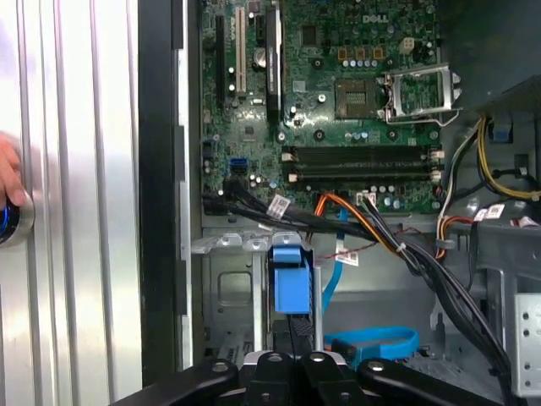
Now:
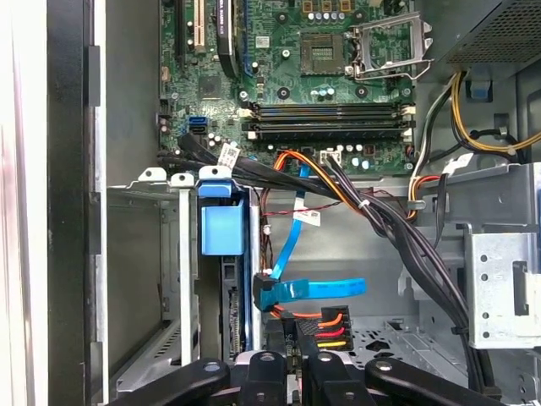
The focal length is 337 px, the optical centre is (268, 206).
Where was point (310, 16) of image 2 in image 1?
[345, 63]
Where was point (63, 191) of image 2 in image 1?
[155, 261]
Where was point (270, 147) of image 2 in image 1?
[309, 188]
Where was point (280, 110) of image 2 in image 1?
[317, 153]
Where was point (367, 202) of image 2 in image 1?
[404, 246]
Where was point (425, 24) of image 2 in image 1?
[454, 76]
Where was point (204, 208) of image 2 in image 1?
[276, 270]
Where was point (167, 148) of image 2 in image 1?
[210, 188]
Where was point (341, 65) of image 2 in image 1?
[373, 109]
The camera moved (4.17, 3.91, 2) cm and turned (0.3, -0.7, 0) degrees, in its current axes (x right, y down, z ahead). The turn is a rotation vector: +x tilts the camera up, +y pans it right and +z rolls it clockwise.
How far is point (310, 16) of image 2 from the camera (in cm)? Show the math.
In image 1: (345, 63)
Lens distortion: small
With the camera's turn undone = (345, 63) rotated by (-0.3, 0.7, 0) degrees = (349, 65)
Shift in y = 65 - 16 = 49 px
Pixels from centre = 65 - 206 = -141 px
Depth = (focal length * move down - pixels from centre * move ahead) / shift = (337 * 3.91 - (-141) * 2) / 49 = (1317.67 - (-282)) / 49 = 1599.67 / 49 = 32.6 cm
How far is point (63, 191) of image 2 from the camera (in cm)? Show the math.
In image 1: (155, 261)
Lens distortion: small
With the camera's turn undone = (155, 261) rotated by (-0.3, 0.7, 0) degrees = (159, 263)
Shift in x = 159 - 63 = 96 px
Pixels from centre = 159 - 268 = -109 px
Depth = (focal length * move right - pixels from centre * move ahead) / shift = (337 * 4.17 - (-109) * 2) / 96 = (1405.29 - (-218)) / 96 = 1623.29 / 96 = 16.9 cm
